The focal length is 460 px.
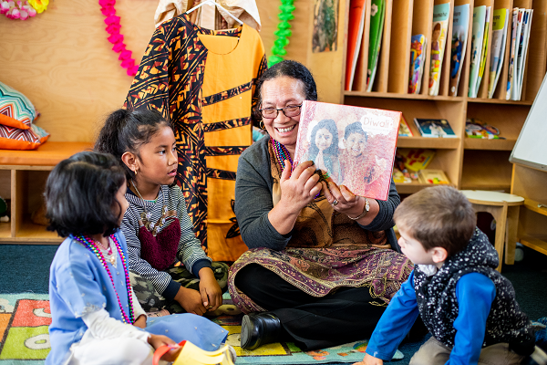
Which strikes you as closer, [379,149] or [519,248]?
[379,149]

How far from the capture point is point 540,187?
2.50 m

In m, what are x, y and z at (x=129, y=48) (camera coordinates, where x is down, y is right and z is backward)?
(-0.82, -0.89, -2.80)

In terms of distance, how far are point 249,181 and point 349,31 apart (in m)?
1.31

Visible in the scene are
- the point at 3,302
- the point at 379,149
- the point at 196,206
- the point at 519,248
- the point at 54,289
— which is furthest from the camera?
the point at 519,248

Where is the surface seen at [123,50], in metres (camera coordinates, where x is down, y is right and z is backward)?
(-0.79, -0.90, -2.73)

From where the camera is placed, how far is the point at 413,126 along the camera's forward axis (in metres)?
2.88

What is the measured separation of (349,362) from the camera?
1352 mm

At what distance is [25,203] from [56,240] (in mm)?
505

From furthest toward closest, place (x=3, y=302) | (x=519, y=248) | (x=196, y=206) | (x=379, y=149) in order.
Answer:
(x=519, y=248)
(x=196, y=206)
(x=3, y=302)
(x=379, y=149)

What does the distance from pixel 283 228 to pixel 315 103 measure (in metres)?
0.41

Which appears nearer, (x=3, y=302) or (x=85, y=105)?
(x=3, y=302)

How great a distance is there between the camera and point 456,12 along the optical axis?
266 centimetres

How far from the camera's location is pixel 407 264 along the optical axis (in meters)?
1.48

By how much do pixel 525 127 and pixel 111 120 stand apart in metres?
2.10

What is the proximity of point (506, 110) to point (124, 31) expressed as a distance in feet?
8.30

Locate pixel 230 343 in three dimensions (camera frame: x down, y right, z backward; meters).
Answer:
(0.51, -0.14, -1.43)

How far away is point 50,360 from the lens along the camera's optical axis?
996 mm

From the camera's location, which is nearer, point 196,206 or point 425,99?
point 196,206

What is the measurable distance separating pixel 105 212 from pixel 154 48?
1.35 metres

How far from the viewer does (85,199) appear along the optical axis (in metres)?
0.94

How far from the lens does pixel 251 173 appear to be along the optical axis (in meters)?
1.67

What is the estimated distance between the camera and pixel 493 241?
2732 millimetres
